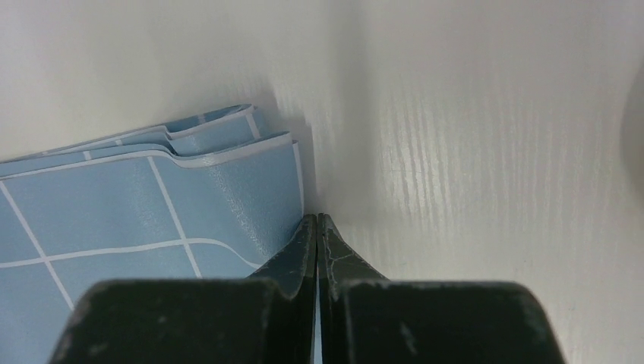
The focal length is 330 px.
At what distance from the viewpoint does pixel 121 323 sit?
32 millimetres

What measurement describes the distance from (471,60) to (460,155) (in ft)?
0.123

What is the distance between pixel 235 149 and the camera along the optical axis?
0.137 meters

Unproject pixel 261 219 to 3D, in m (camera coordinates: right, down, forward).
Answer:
(-0.027, 0.016, 0.149)

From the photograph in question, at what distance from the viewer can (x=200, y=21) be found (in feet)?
0.420

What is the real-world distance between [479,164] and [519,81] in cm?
3.5

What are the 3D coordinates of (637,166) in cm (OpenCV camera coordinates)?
(12.9, -0.7, 13.3)

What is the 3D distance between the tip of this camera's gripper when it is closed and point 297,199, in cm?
1.3

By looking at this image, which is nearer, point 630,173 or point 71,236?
point 630,173

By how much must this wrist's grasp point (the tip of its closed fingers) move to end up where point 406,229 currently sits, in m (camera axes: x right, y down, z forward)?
(0.041, 0.005, 0.002)

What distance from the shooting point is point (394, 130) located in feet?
0.447

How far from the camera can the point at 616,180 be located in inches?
5.32

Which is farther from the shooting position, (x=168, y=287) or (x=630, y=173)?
(x=630, y=173)

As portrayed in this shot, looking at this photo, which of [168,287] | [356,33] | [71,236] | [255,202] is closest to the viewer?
[168,287]

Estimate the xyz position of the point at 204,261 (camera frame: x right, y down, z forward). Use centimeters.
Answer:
(-5.8, 3.9, 16.6)

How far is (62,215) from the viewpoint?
16.5 cm

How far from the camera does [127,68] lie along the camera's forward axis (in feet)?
0.449

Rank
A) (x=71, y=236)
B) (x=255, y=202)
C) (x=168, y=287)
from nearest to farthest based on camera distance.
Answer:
(x=168, y=287) → (x=255, y=202) → (x=71, y=236)

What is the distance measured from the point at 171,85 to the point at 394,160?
100 millimetres

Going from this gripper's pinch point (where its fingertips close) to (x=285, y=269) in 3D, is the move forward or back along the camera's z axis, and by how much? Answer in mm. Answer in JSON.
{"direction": "back", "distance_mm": 66}

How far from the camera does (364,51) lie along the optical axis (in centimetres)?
12.7

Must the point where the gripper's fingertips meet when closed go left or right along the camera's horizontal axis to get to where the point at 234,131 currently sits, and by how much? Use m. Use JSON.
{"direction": "left", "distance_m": 0.035}

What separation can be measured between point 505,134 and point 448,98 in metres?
0.028

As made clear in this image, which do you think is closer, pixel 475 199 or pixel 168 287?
pixel 168 287

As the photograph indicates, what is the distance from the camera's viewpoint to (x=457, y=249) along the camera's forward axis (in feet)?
0.501

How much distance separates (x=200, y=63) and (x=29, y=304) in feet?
0.587

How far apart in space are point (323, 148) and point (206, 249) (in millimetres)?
79
